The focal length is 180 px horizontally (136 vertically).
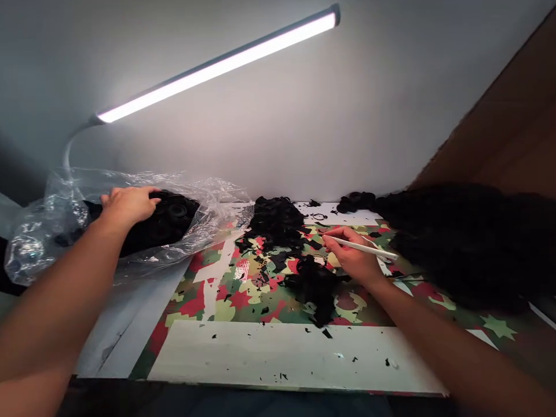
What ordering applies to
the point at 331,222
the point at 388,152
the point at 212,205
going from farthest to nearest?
the point at 388,152, the point at 331,222, the point at 212,205

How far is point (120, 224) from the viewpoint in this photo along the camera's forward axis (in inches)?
10.32

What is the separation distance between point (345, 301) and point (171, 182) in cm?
47.7

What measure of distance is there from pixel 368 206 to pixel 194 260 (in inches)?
20.13

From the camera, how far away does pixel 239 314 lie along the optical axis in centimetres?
30.8

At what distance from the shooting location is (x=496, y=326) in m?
0.298

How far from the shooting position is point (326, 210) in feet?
1.838

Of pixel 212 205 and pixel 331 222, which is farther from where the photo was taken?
pixel 331 222

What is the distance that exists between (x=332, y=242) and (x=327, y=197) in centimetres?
31.1

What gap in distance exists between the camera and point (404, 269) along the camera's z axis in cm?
37.9

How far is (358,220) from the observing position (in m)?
0.528

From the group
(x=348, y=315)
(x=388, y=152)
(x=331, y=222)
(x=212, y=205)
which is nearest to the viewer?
(x=348, y=315)

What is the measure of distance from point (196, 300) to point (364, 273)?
0.293 meters

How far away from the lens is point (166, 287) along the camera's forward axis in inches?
13.57

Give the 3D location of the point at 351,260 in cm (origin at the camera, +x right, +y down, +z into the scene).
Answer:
(11.9, 11.2, 29.8)

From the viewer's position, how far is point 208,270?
377 millimetres

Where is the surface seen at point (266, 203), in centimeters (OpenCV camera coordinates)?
(-3.3, -1.8, 52.7)

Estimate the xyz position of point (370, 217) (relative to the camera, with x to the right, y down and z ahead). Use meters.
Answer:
(0.271, 0.037, 0.536)

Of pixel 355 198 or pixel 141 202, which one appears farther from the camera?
pixel 355 198

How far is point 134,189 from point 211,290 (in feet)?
0.939

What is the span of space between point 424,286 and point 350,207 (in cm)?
28.9

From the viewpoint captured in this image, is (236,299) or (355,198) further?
(355,198)

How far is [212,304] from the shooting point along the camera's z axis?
1.045ft
